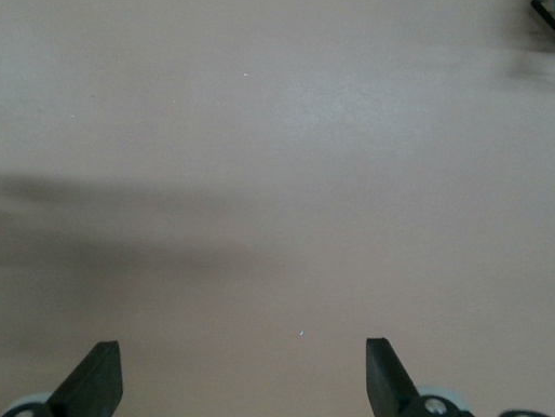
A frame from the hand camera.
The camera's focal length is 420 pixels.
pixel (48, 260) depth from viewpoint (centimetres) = 59
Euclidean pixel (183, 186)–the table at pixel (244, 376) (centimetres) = 30
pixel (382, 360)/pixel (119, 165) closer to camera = pixel (382, 360)
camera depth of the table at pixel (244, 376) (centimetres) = 63
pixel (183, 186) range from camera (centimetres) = 57
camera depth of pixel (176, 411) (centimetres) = 63
